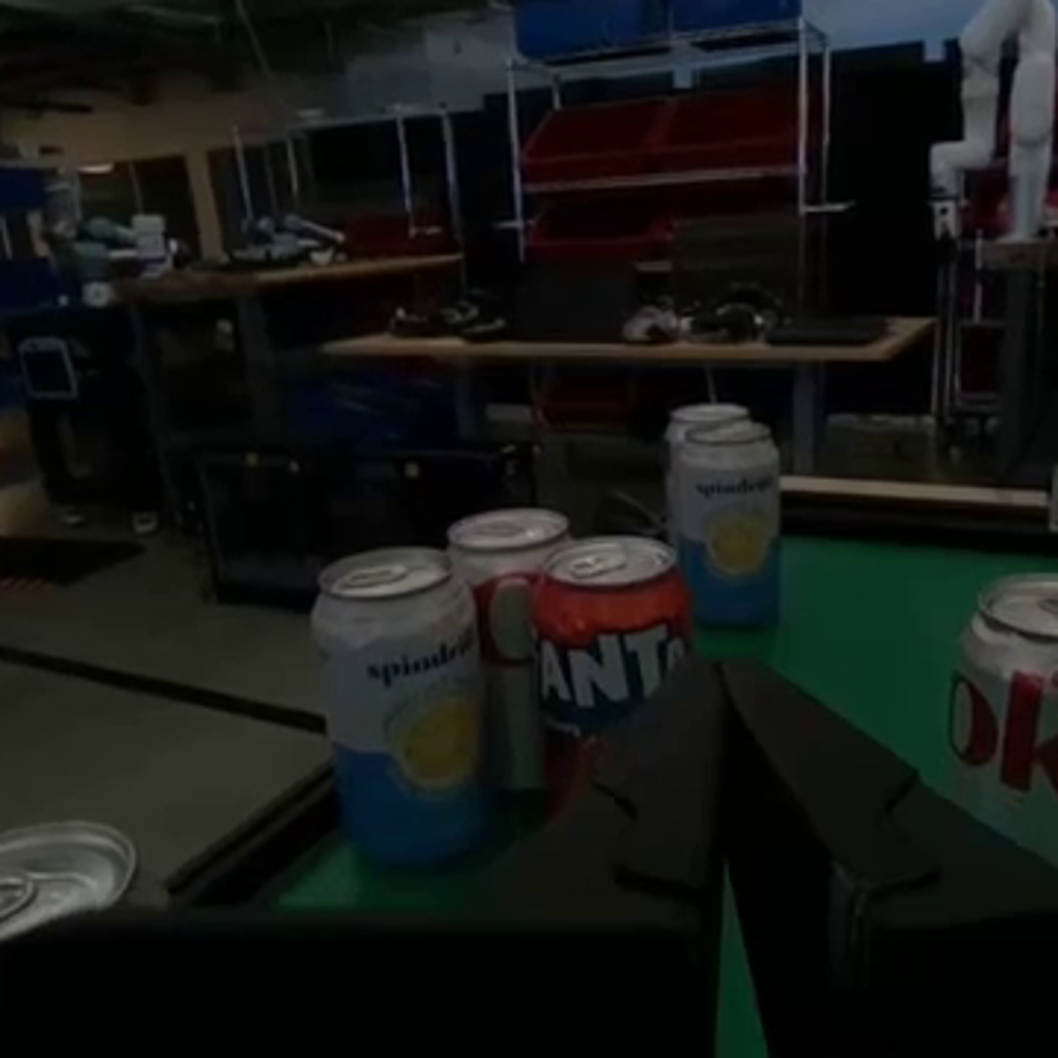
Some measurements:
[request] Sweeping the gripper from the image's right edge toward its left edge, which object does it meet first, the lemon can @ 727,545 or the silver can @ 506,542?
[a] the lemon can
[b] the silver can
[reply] a
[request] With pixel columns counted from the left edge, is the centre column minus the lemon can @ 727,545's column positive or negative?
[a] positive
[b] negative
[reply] b
